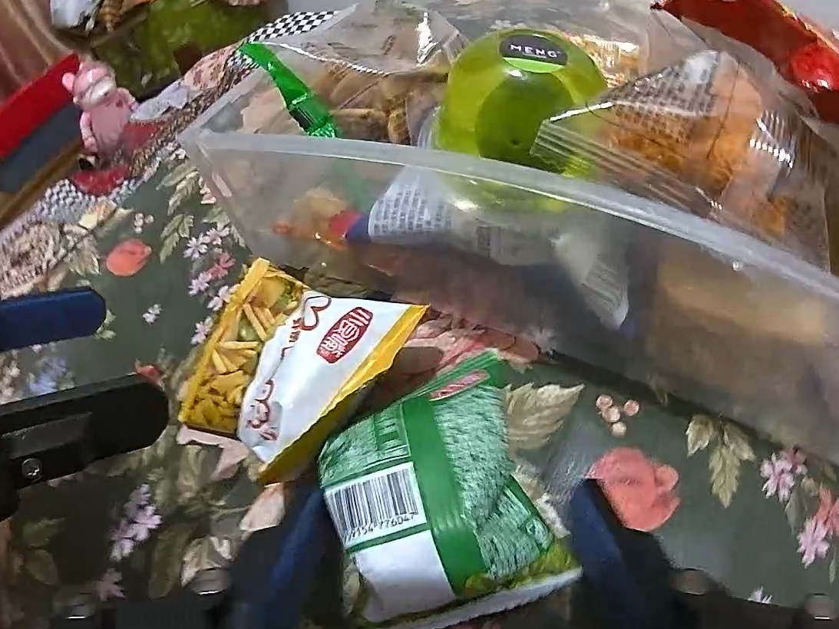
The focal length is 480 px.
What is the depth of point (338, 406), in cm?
10.1
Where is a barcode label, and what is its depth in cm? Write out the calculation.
Location: (373, 507)
Opposite edges: (366, 475), (386, 536)
Span in pixels = √((386 − 366)² + (536 − 475)²) = 64 px
Physical span ≈ 1.3 cm
Depth = focal length × physical span ÷ span in pixels = 480 × 1.3 ÷ 64 = 9.8 cm
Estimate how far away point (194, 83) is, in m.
0.746
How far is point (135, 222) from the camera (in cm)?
20.7
